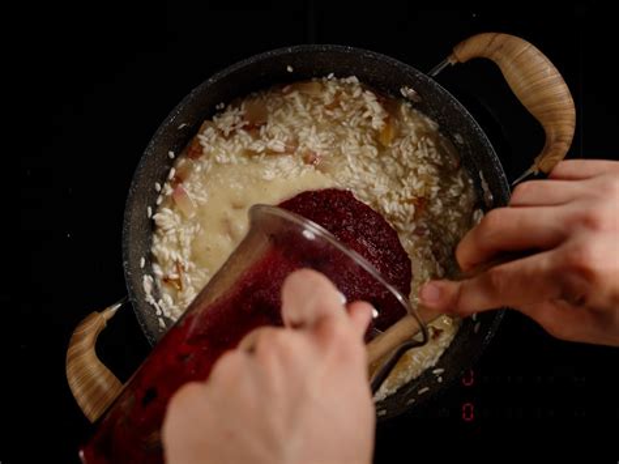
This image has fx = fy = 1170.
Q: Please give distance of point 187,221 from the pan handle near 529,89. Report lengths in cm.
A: About 23.5 cm
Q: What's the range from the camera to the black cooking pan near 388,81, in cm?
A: About 76.6 cm
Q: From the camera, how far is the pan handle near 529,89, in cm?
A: About 72.6 cm
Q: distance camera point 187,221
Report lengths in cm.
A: About 76.8 cm
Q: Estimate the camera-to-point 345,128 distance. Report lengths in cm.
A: About 77.4 cm
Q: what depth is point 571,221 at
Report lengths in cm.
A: About 62.0 cm
